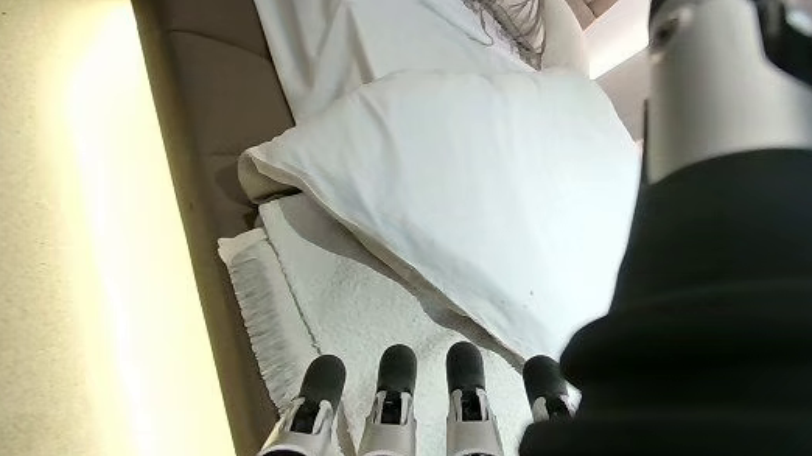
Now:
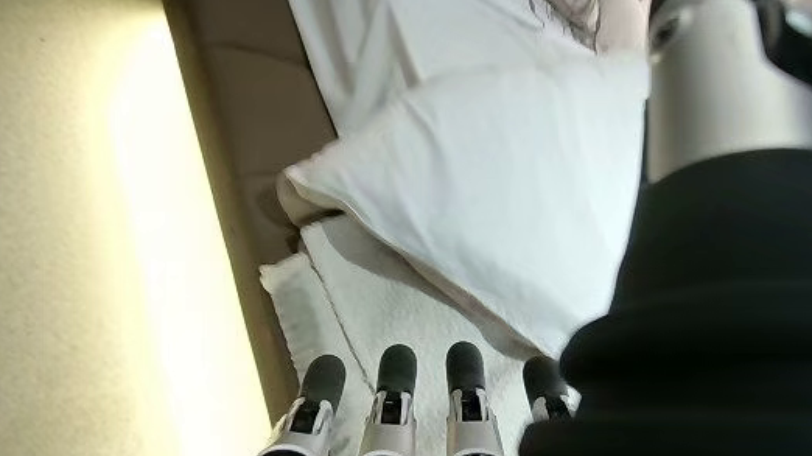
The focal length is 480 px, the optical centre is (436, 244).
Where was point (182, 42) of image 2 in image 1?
[148, 26]
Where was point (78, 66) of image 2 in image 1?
[38, 41]
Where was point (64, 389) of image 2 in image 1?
[13, 351]
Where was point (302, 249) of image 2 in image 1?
[259, 225]
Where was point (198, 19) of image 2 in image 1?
[165, 5]
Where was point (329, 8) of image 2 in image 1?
[292, 6]
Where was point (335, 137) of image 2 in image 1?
[293, 125]
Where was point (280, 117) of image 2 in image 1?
[241, 103]
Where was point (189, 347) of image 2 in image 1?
[139, 319]
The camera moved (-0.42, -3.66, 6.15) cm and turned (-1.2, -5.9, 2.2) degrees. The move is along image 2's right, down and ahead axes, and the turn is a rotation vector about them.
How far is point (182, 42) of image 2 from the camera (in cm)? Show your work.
Match in image 1: (148, 26)
Lens distortion: small
Corrected for the turn = (148, 26) rotated by (1.2, 5.9, -2.2) degrees = (201, 36)
Disparity in x = 201 − 182 = 19 px
Pixels from centre = 201 − 436 = -235 px
Depth = (focal length × move right − pixels from centre × move ahead) / disparity = (480 × (-0.42) − (-235) × 6.15) / 19 = (-201.6 − (-1445.25)) / 19 = 1243.65 / 19 = 65.5 cm
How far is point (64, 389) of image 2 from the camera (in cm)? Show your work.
Match in image 1: (13, 351)
Lens distortion: small
Corrected for the turn = (13, 351) rotated by (1.2, 5.9, -2.2) degrees = (99, 346)
Disparity in y = 346 − 389 = -43 px
Pixels from centre = 346 − 244 = 102 px
Depth = (focal length × move down − pixels from centre × move ahead) / disparity = (480 × (-3.66) − 102 × 6.15) / (-43) = (-1756.8 − 627.3) / (-43) = -2384.1 / (-43) = 55.4 cm
